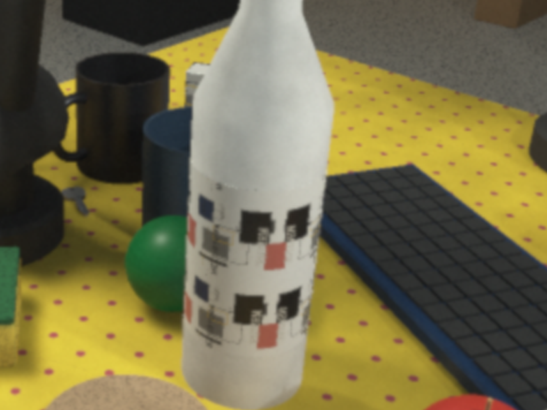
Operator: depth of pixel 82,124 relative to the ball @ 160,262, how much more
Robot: 0.186 m
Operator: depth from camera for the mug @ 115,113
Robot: 0.777 m
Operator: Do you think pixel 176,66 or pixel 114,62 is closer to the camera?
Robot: pixel 114,62
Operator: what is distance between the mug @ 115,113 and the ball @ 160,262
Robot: 0.210 m
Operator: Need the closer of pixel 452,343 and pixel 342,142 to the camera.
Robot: pixel 452,343
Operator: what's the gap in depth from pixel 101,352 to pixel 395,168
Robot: 0.239 m
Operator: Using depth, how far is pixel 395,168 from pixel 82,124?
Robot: 0.276 m
